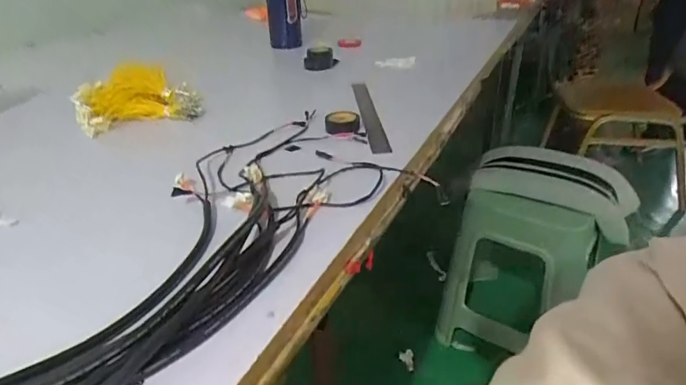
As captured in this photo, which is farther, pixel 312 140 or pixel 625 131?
pixel 625 131

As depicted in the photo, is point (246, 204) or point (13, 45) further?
point (13, 45)

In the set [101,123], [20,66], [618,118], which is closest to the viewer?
[101,123]

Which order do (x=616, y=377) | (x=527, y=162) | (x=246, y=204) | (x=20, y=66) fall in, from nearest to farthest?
(x=616, y=377)
(x=246, y=204)
(x=527, y=162)
(x=20, y=66)

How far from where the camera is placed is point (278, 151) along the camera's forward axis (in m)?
0.564

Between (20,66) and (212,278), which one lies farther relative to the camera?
(20,66)

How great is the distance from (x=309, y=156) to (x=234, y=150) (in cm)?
9.9

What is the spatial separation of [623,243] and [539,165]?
26.4cm

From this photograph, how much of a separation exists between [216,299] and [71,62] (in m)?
1.578

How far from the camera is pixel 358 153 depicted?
0.571 metres

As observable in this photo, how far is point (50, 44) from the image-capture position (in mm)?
1513

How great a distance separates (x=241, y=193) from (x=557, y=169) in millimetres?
919

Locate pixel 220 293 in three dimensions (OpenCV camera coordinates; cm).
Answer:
(-8.9, 7.3, 32.9)

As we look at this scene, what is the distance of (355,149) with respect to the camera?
1.876ft

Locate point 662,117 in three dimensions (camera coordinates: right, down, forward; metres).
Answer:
(1.325, -0.310, 1.882)

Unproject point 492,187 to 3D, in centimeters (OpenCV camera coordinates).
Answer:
(36.4, -1.1, 110.1)

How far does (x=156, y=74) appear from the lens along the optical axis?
733mm

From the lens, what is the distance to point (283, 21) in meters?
1.165

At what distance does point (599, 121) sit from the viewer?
174.3 centimetres

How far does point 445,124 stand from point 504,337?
782mm

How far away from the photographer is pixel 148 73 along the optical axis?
711mm

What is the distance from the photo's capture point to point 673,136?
195.1 centimetres

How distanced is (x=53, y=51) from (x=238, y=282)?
1590mm
